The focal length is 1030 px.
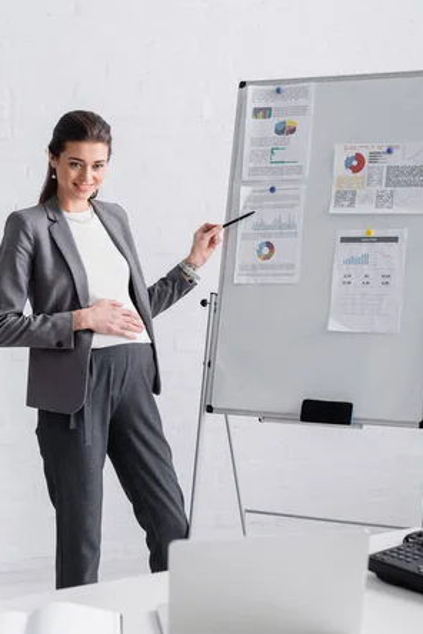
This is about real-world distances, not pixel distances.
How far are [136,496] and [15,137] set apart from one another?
4.37 ft

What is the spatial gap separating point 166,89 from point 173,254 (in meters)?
0.59

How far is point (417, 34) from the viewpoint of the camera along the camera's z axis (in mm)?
3825

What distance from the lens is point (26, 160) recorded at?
3.46 metres

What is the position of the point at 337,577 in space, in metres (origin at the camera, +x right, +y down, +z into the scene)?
(0.17, 0.36, 1.43)

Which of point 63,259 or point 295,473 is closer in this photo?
point 63,259

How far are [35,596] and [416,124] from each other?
170 cm

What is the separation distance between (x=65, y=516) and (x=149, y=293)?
685 millimetres

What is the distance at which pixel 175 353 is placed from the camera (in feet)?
12.1

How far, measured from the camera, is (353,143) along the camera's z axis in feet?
9.26

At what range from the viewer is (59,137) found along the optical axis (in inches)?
107

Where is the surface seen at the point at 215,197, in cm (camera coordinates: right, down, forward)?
(1, -43, 370)

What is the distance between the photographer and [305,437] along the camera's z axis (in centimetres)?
388

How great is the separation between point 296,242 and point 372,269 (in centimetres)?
23

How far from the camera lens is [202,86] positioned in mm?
3646

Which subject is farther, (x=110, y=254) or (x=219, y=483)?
(x=219, y=483)

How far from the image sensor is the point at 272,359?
112 inches

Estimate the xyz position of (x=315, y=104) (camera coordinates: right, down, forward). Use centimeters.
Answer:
(29, -60, 288)

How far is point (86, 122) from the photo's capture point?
2.68 m

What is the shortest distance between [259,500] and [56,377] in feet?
4.75

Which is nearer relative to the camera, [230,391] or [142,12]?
[230,391]
